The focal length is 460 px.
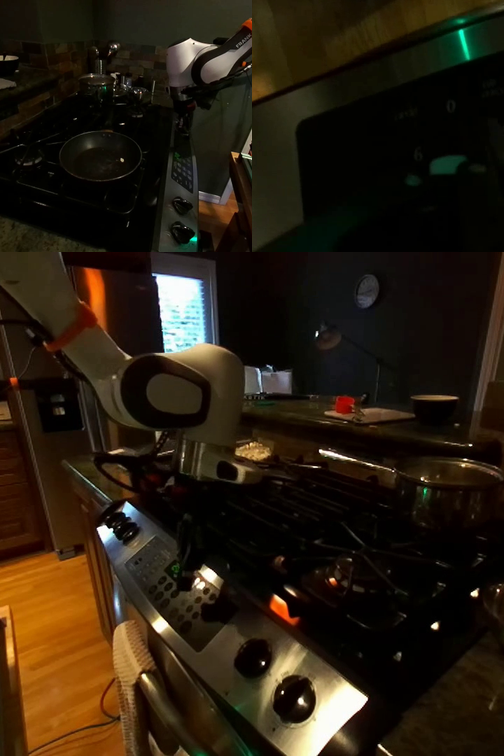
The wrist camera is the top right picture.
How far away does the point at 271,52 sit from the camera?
112.0 cm

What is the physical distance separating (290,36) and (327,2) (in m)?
0.122

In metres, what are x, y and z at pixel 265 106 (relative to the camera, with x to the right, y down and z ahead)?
(-0.059, -0.010, 0.242)

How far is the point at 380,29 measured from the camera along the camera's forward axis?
3.507ft

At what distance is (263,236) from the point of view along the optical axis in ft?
0.716

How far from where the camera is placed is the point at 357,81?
0.232m

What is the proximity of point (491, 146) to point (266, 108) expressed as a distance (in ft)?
0.461

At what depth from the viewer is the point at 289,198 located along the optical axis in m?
0.221

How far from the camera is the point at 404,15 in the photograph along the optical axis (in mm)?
1055

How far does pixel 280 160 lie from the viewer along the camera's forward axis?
0.229 m

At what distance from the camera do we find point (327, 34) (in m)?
1.091

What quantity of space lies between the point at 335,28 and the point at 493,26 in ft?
2.947

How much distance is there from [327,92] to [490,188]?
0.462 feet

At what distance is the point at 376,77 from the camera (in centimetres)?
23.0

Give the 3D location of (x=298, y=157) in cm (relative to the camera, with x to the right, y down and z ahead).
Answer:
(-3.9, 1.5, 22.7)

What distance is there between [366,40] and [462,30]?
0.870m

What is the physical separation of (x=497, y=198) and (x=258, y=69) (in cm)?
109.2

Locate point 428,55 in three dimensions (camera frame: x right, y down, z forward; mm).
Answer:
(25, -35, 225)
